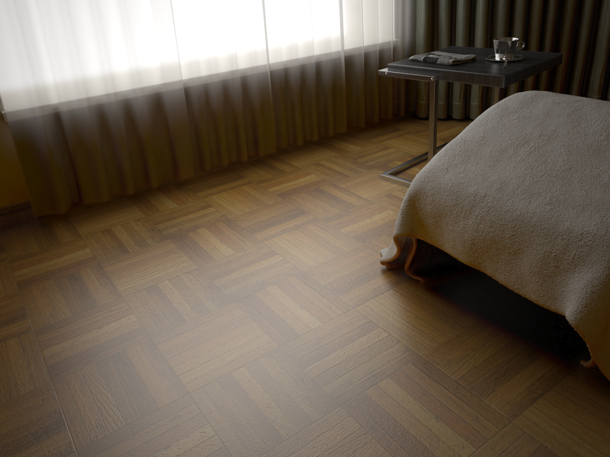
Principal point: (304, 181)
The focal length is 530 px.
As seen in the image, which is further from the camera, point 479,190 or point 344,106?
point 344,106

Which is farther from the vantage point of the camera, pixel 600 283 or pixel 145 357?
pixel 145 357

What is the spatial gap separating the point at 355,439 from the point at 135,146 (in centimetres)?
164

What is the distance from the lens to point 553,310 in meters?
1.16

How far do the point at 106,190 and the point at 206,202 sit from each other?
1.40 ft

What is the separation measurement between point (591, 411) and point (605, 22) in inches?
94.9

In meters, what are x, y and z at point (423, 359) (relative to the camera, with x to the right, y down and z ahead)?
(0.30, 0.45, 1.32)

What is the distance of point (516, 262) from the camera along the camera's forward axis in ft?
4.07

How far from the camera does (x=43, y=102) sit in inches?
80.0

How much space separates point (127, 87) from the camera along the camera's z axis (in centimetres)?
222

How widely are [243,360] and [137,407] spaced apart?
0.89 ft

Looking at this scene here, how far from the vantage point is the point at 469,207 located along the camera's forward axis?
1347 millimetres

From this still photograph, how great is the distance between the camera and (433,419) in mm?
1142

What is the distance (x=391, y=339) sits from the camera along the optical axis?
139cm

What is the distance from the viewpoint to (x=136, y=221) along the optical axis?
2.16m

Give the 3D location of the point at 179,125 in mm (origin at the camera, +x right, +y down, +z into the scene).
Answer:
(-562, -248, 2359)

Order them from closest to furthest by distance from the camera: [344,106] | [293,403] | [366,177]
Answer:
[293,403], [366,177], [344,106]

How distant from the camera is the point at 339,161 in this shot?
264 centimetres

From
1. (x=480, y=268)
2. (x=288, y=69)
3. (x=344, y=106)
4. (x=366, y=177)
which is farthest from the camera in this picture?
(x=344, y=106)

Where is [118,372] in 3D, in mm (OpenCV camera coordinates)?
(-475, 489, 1343)

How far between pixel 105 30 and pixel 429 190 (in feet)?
4.74

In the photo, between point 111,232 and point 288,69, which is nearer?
point 111,232

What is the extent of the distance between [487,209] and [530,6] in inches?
79.1
